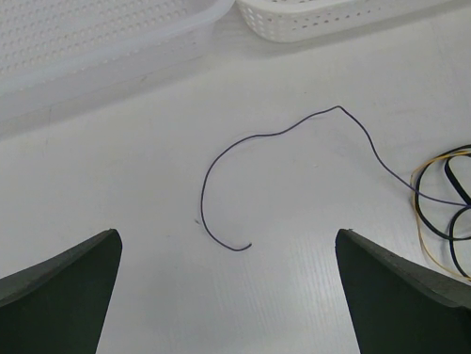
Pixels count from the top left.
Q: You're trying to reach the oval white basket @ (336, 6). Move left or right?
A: Right.
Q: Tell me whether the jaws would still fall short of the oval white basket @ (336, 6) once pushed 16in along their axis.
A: No.
